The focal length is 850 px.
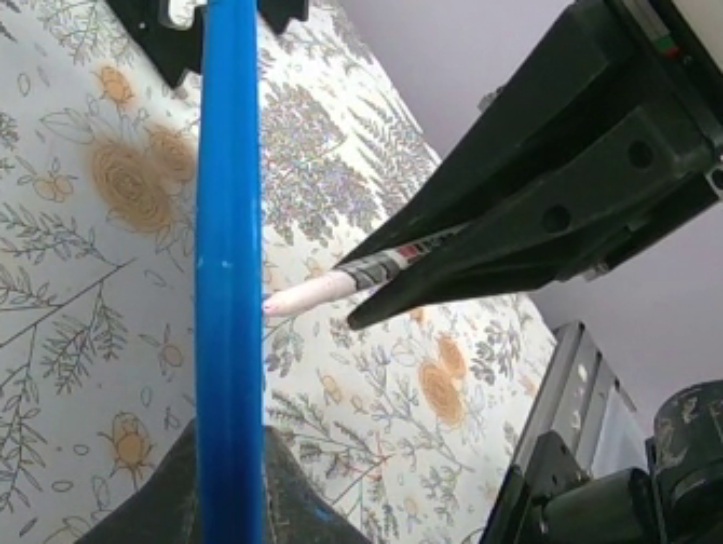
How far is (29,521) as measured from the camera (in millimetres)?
225

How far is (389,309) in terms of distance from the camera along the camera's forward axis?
30.0cm

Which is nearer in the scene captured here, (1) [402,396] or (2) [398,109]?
(1) [402,396]

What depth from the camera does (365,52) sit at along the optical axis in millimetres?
663

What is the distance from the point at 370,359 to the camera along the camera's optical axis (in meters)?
0.435

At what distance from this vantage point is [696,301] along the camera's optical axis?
70.6 cm

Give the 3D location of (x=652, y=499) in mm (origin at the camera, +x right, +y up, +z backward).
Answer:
(149, -118, -451)

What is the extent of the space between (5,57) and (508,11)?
0.455 meters

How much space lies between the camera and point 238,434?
0.083 metres

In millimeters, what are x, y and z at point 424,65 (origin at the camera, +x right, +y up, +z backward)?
(48, 166, -715)

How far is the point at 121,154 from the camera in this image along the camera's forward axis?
0.348 m

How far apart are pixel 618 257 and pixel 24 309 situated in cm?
20.3

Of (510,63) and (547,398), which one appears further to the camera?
(510,63)

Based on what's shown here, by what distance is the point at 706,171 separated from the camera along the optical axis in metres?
0.252

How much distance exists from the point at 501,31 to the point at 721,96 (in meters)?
0.463

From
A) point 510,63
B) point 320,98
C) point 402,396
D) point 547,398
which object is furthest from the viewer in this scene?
point 510,63

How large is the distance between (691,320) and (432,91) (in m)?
0.276

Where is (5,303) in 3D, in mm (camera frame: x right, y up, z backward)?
(-113, -10, -258)

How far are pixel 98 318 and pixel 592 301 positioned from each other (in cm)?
52.4

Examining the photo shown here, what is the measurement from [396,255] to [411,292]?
1.4 cm

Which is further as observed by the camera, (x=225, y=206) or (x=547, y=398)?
(x=547, y=398)

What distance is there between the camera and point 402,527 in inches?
15.02

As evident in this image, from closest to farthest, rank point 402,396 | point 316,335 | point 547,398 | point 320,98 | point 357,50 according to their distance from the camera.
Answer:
1. point 316,335
2. point 402,396
3. point 320,98
4. point 547,398
5. point 357,50
